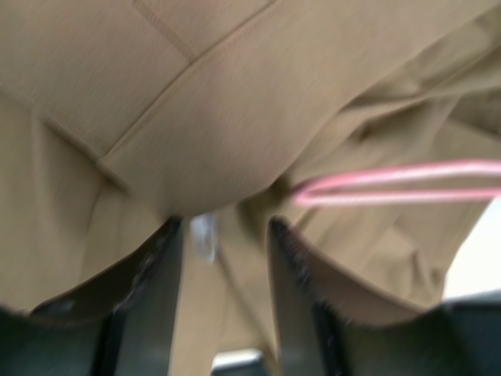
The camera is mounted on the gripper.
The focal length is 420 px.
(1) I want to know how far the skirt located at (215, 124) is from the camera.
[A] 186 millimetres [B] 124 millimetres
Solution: B
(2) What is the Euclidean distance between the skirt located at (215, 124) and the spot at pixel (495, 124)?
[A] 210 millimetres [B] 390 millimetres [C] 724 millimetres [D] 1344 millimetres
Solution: A
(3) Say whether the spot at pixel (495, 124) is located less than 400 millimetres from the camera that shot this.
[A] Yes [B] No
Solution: A
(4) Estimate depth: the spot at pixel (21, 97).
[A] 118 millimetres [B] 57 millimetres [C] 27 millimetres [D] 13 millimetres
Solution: A
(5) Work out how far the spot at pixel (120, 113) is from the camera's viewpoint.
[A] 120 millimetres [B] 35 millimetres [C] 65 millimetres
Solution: A
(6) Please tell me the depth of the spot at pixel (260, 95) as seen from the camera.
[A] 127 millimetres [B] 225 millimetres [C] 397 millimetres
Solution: A
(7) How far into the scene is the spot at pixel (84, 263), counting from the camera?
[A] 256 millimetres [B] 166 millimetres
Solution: B
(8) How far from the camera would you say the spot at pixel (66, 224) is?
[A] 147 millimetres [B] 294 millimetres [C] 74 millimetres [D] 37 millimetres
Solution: A
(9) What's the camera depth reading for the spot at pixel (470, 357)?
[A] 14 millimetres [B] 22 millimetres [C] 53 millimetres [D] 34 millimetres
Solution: D
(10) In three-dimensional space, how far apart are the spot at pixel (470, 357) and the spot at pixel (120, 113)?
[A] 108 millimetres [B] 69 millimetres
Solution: A
